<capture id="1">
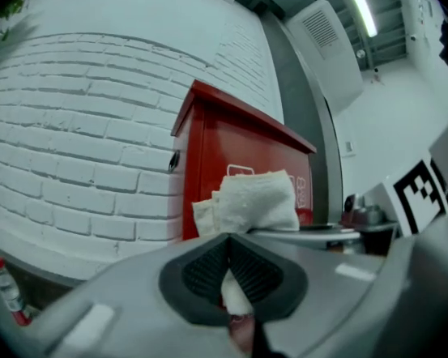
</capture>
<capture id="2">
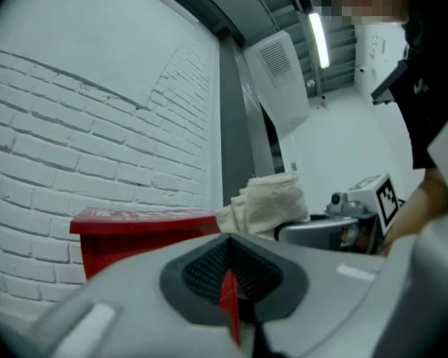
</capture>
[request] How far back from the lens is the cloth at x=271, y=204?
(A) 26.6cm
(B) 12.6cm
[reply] B
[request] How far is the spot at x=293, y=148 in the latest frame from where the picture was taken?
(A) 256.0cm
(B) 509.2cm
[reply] A
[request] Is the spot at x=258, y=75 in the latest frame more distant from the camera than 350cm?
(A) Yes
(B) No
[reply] B
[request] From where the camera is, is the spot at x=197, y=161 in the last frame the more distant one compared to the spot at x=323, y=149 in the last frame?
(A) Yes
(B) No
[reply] B
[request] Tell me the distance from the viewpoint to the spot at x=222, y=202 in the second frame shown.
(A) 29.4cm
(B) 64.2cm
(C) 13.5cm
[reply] B
